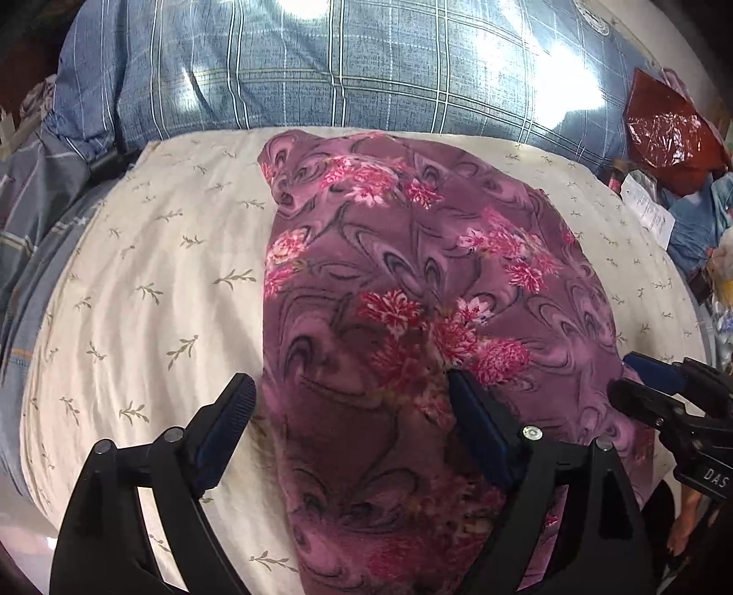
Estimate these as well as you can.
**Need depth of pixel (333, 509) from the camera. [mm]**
about 75 millimeters

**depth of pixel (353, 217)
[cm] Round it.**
about 13 centimeters

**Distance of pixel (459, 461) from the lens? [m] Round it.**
about 0.09 meters

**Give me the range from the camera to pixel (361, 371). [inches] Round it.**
about 4 inches

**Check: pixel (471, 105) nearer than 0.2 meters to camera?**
no

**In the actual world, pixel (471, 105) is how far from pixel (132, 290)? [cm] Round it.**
about 47 centimeters

